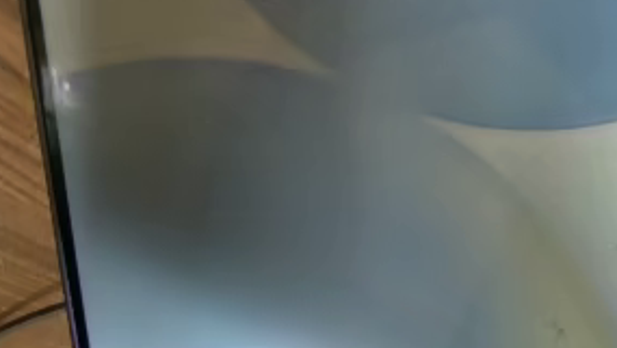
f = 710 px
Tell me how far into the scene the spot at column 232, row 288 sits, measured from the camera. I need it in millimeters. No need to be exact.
76 millimeters.
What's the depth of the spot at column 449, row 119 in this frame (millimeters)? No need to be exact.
69 millimeters.
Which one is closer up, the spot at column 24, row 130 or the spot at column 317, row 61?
The spot at column 317, row 61.
